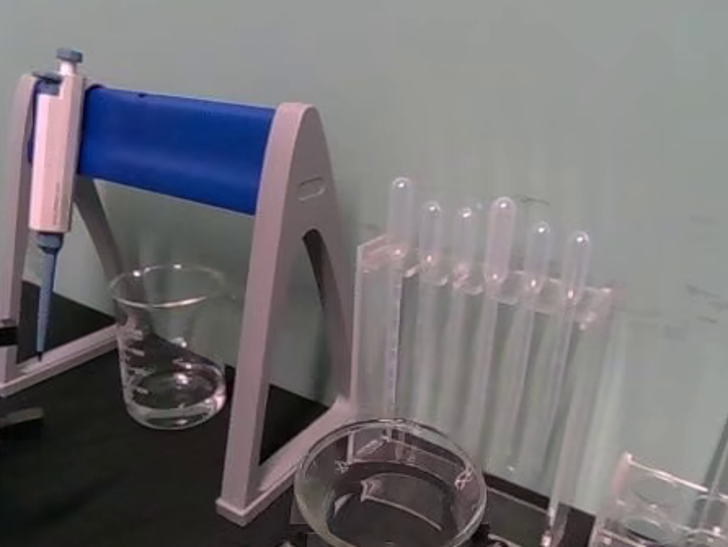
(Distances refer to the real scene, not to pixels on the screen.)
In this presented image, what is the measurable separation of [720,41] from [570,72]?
0.257 feet

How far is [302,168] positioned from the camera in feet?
1.33

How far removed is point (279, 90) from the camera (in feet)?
1.67

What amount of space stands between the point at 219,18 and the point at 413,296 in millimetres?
273

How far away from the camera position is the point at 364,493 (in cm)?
16.2

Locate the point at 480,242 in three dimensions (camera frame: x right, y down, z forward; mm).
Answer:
(71, -19, 394)

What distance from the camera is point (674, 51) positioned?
351 millimetres

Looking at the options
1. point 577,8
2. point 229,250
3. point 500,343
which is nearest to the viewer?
point 577,8

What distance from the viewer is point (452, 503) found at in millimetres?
157

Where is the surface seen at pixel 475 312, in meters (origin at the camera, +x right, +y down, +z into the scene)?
(0.079, 0.028, 0.458)

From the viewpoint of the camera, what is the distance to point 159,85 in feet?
1.91

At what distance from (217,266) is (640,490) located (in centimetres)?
40.4

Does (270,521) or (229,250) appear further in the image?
(229,250)

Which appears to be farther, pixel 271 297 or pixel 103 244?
pixel 103 244

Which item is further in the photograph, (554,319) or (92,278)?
(92,278)

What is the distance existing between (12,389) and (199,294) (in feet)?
0.63

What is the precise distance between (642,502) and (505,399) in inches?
4.41

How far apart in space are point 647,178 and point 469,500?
0.29m

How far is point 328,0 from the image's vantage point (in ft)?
1.51

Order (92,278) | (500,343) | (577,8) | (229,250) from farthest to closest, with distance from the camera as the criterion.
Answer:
(92,278), (229,250), (500,343), (577,8)

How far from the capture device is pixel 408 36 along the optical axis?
436 millimetres

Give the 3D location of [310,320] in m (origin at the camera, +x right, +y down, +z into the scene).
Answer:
(-0.046, 0.042, 0.563)

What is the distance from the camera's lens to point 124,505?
0.44 meters
